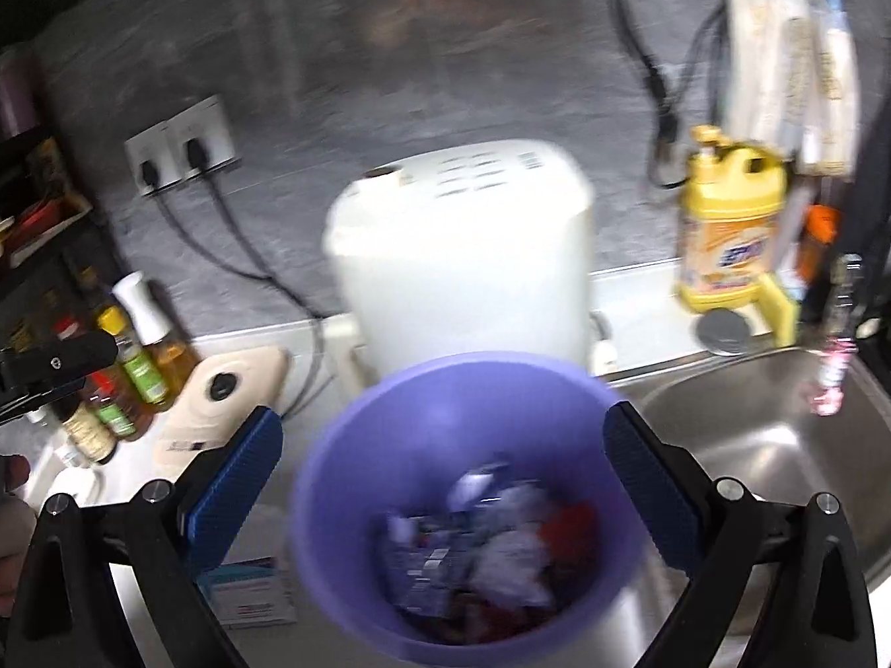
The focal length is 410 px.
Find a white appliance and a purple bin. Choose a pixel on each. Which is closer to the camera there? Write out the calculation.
White appliance: at (460, 250), depth ≈ 24.8 cm
Purple bin: at (438, 419), depth ≈ 28.3 cm
Compare the depths: 24.8 < 28.3
Closer to the camera: white appliance
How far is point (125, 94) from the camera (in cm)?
37.8
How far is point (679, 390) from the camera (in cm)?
39.8
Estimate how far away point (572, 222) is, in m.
0.252
